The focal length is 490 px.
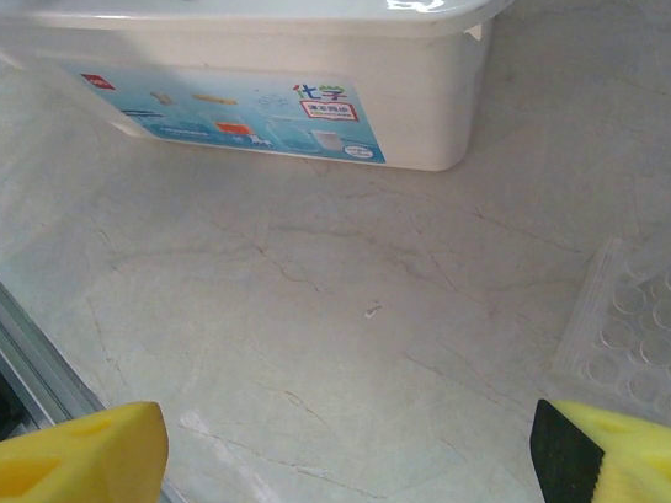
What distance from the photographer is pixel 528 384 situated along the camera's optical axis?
0.270 m

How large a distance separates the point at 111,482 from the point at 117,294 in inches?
12.16

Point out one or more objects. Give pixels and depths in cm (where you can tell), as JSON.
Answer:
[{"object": "tub", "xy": [261, 83], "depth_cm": 23.9}, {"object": "clear dimpled plastic sheet", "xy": [661, 341]}]

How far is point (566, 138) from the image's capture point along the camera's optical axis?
304mm

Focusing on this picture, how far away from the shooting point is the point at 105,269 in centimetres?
36.6

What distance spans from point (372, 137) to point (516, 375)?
15.9 centimetres

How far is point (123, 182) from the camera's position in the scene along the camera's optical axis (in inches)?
15.19

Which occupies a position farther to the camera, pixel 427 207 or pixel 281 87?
pixel 427 207

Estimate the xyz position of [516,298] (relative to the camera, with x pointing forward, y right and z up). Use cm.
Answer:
(28.5, 10.7, -2.8)

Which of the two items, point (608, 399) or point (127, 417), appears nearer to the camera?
point (127, 417)

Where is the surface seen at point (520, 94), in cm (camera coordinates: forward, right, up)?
(32.0, 12.4, 10.6)

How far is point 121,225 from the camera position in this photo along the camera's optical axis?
37.4 centimetres

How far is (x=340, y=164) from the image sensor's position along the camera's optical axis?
0.341 m

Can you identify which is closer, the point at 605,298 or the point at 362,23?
the point at 362,23

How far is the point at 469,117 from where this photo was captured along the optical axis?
0.258 meters

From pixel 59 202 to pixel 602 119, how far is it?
16.16 inches

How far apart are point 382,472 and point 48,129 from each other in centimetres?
39.5

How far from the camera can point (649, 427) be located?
77 mm
